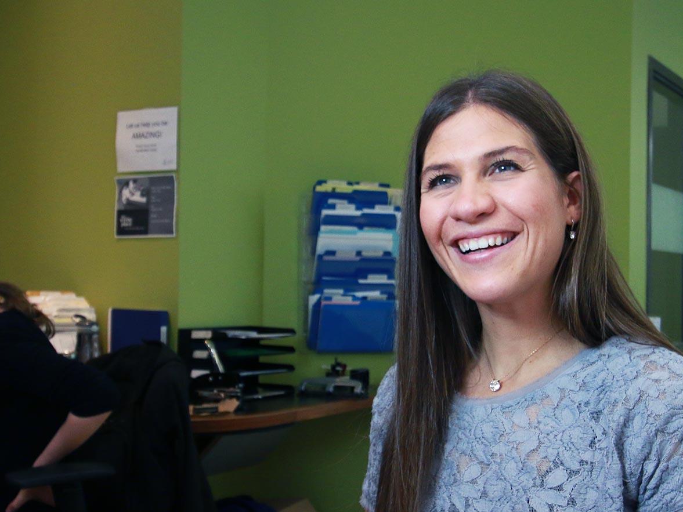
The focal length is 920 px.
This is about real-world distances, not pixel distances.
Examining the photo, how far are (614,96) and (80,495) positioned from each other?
2.67 metres

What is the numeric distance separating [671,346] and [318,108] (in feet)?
9.46

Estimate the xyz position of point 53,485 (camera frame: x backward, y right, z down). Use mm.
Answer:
(-2181, -700, 559)

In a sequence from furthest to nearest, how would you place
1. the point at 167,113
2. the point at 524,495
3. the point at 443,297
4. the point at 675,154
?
the point at 675,154 → the point at 167,113 → the point at 443,297 → the point at 524,495

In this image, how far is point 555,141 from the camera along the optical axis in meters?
1.19

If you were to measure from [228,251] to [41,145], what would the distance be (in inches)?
36.4

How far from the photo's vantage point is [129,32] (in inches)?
137

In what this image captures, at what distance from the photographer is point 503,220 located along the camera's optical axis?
115 cm

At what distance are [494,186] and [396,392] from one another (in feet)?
1.21

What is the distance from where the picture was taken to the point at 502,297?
1176mm

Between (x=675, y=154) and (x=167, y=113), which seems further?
(x=675, y=154)

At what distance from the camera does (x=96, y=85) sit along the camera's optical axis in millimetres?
3582

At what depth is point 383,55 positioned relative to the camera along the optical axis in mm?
3956

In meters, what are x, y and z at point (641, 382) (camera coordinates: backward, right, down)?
(-1.09, 0.34, 0.15)

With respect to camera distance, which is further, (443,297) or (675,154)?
(675,154)

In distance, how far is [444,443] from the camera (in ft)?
4.13

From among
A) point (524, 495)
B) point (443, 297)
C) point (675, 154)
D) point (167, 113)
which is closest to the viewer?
point (524, 495)

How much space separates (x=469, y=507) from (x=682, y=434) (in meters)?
0.28

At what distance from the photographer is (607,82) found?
12.5 feet

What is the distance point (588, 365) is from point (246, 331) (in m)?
2.29

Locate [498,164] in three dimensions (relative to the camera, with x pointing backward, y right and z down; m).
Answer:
(-1.18, 0.20, -0.12)

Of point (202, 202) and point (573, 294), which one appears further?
point (202, 202)

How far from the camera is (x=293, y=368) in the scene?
11.5 ft
